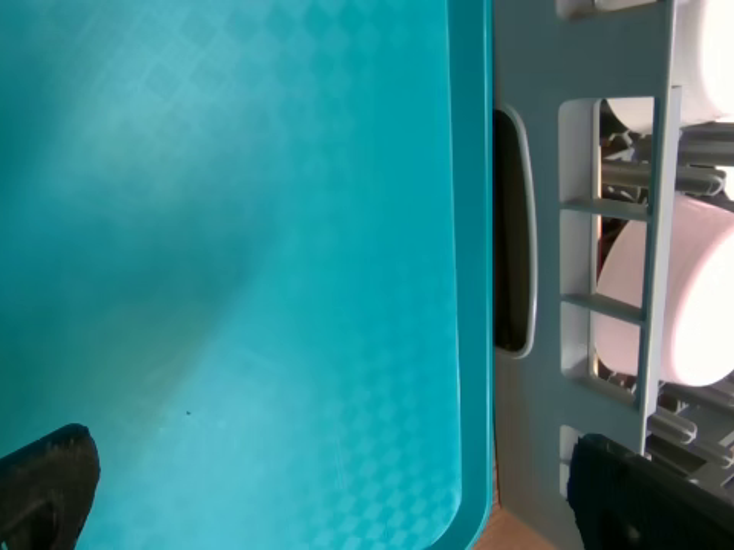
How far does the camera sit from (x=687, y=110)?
0.239m

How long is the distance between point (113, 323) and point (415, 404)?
18.5cm

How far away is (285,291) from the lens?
24.4cm

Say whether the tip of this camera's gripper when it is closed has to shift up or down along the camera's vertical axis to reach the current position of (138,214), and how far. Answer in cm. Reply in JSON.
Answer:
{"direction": "up", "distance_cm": 5.9}

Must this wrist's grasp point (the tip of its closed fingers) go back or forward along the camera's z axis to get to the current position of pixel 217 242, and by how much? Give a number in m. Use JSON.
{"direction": "forward", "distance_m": 0.125}

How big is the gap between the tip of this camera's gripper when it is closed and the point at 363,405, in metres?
0.201

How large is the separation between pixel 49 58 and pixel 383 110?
0.143m

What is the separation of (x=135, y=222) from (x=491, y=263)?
19.4 cm

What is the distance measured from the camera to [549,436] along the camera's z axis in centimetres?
31.9

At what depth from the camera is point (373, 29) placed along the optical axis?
232mm

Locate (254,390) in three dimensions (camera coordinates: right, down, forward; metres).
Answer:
(-0.057, 0.059, 0.250)

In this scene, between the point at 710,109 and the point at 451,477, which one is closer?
the point at 710,109

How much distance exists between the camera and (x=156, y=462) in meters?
0.233

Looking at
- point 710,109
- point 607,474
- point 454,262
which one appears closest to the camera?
point 607,474

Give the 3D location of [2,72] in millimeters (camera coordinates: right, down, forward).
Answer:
(-127, -71, 164)

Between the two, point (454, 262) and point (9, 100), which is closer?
point (9, 100)

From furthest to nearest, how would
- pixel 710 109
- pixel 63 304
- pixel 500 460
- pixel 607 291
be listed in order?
1. pixel 500 460
2. pixel 607 291
3. pixel 710 109
4. pixel 63 304

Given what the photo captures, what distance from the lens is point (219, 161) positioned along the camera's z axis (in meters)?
0.210

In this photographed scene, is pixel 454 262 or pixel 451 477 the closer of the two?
pixel 454 262

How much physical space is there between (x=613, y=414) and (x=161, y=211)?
0.250 metres

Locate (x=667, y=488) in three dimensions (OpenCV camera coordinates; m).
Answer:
(0.043, 0.030, 0.073)

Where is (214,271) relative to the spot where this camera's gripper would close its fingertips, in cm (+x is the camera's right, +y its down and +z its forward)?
(-6.2, -3.6, 12.8)

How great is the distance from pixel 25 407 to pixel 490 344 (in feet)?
0.809

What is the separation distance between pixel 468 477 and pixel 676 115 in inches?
10.24

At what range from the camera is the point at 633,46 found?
0.665 feet

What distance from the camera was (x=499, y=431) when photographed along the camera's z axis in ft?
1.169

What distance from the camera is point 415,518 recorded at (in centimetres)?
34.2
